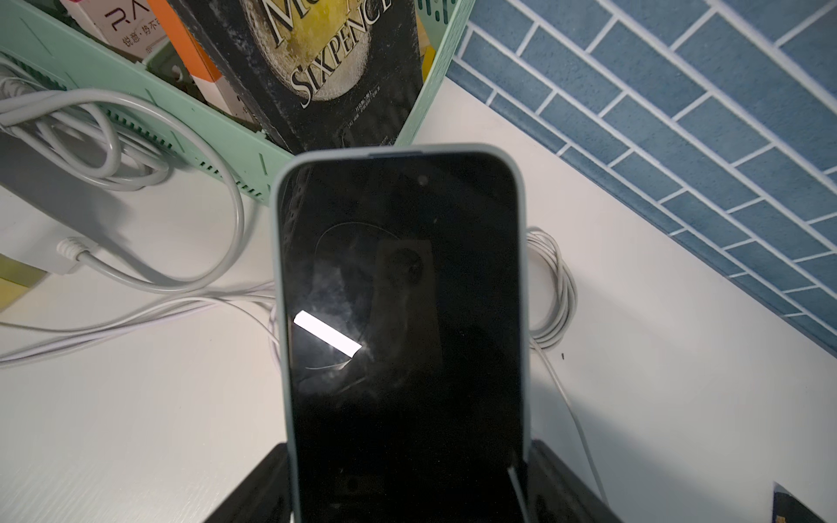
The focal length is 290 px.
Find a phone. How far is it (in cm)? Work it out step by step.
Pixel: (399, 231)
Edges: (280, 340), (525, 332)
Apparent size = √((525 − 280)² + (340 − 332)²) = 245 px
Real size ≈ 6.6 cm
Depth = focal length × real size ÷ apparent size = 290 × 6.6 ÷ 245 = 7.8 cm
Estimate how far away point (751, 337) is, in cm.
42.3
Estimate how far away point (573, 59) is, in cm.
31.6
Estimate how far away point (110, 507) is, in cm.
19.2
